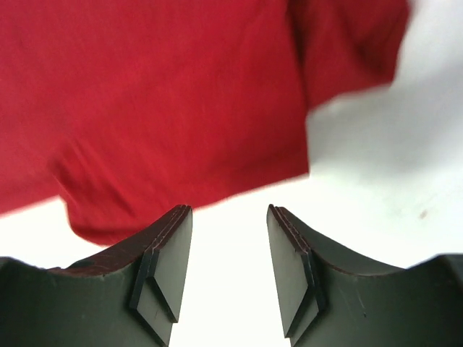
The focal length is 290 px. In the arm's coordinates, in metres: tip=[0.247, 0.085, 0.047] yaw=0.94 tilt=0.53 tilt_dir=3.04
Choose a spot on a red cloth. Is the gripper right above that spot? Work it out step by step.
Red cloth: at (143, 106)
Spot straight below the gripper: (241, 178)
Error right in the image: about -0.070 m
Error up in the image: about 0.040 m
Image right, in the arm's axes = (cos(yaw), sin(yaw)) = (cos(0.94), sin(0.94)) = (0.590, 0.808)
Image up, in the arm's axes = (-sin(yaw), cos(yaw)) = (-0.808, 0.590)
Move = error right * image right + error up * image up = -0.070 * (0.590, 0.808) + 0.040 * (-0.808, 0.590) = (-0.074, -0.033) m
Goal = tip + move = (0.247, 0.085) + (-0.074, -0.033) = (0.173, 0.052) m
Length of the move = sqrt((-0.074)^2 + (-0.033)^2) = 0.081 m
Lined up (within 0.02 m)? 0.081 >= 0.02, so no
